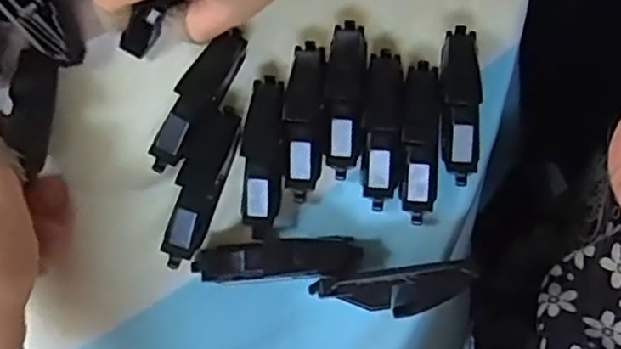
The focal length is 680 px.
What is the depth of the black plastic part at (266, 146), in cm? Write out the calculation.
Edge pixels: (263, 76), (263, 237)
True size ≈ 8.1 cm
Apparent size = 237 − 76 = 161 px
Distance = focal length × true size ÷ apparent size = 680 × 8.1 ÷ 161 = 34.2 cm
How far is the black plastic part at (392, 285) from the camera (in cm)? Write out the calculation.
Edge pixels: (310, 293), (474, 273)
True size ≈ 8.0 cm
Apparent size = √((474 − 310)² + (293 − 273)²) = 165 px
Distance = focal length × true size ÷ apparent size = 680 × 8.0 ÷ 165 = 33.0 cm
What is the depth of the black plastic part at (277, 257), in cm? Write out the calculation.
Edge pixels: (191, 262), (362, 254)
True size ≈ 8.3 cm
Apparent size = √((362 − 191)² + (262 − 254)²) = 171 px
Distance = focal length × true size ÷ apparent size = 680 × 8.3 ÷ 171 = 33.0 cm
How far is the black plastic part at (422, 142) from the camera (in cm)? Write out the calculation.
Edge pixels: (424, 61), (416, 222)
True size ≈ 8.1 cm
Apparent size = √((424 − 416)² + (222 − 61)²) = 161 px
Distance = focal length × true size ÷ apparent size = 680 × 8.1 ÷ 161 = 34.2 cm
